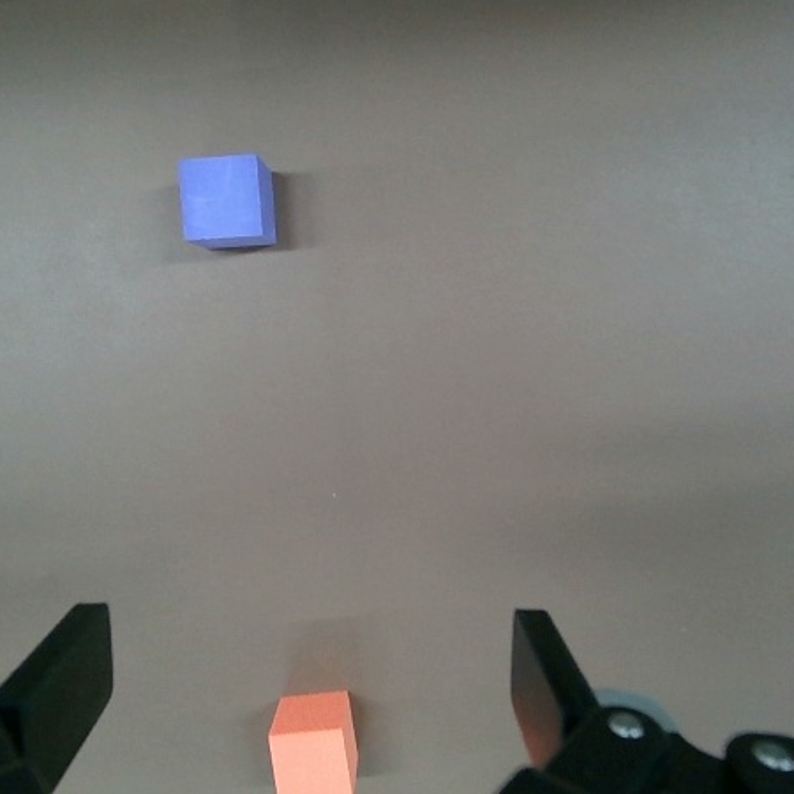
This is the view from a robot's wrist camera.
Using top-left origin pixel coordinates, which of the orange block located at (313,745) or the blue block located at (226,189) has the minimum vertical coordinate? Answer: the blue block
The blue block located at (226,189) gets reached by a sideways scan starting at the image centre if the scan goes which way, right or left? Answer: left
